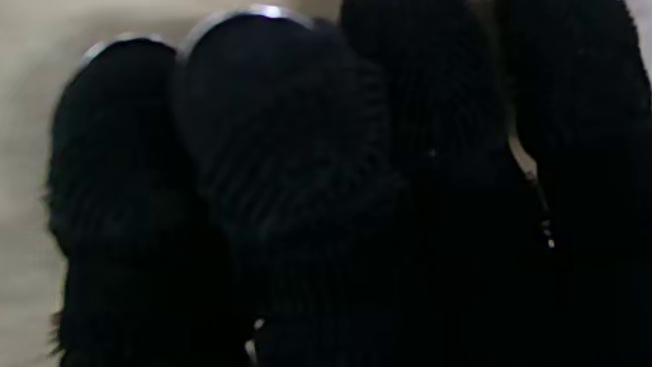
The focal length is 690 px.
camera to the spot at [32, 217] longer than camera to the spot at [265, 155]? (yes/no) yes
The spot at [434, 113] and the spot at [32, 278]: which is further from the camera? the spot at [32, 278]
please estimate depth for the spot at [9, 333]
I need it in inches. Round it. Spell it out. five inches
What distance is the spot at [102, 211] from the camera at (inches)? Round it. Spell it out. four inches
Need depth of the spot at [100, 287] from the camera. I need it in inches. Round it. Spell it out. four inches
